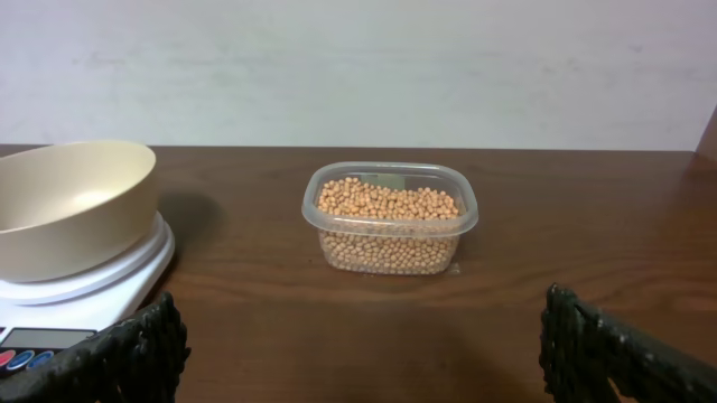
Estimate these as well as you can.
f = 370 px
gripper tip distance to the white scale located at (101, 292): 30.1 centimeters.
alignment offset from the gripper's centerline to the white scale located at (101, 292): 21.4 centimeters to the left; 12.6 centimeters down.
